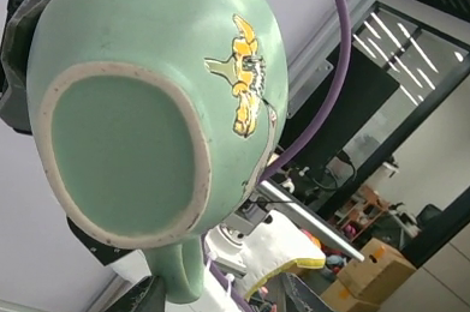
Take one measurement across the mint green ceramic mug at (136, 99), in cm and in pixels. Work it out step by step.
Actual size: about 6.8 cm
Endpoints: (31, 47), (264, 163)
Size in pixels = sqrt((264 - 31)^2 + (163 - 47)^2) = 260 px
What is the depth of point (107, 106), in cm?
10.2
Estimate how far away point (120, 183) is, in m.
0.11
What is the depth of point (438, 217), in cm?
399.9
